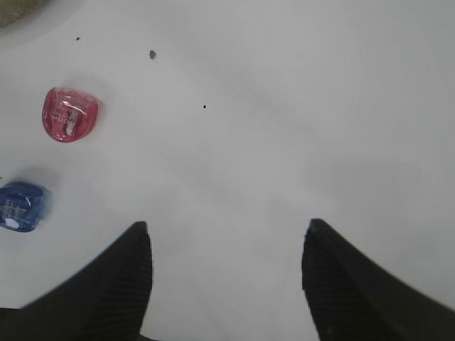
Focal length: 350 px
the red pencil sharpener at [70, 109] distance along gripper axis (centimeters):
16.4
the blue pencil sharpener at [21, 198] ahead of fingertips along the gripper's axis (centimeters):
14.7
the blue pencil sharpener at [21, 198] left-right relation to gripper:
left
lateral gap from the jaws to the red pencil sharpener at [70, 109] (centimeters; use signs: + is right):
-11.6
